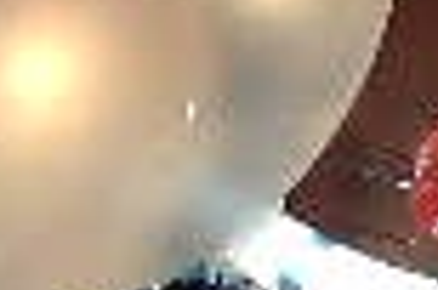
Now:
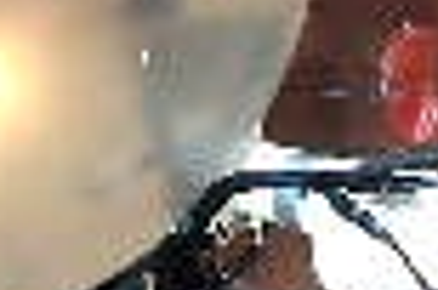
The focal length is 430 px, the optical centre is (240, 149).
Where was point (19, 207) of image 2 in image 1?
[35, 221]
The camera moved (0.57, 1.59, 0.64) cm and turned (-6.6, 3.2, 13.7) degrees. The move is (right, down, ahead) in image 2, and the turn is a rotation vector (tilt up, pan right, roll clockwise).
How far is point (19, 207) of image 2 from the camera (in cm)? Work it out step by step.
In image 1: (35, 221)
Lens distortion: too large to triangulate
Depth ~ 34.3 cm
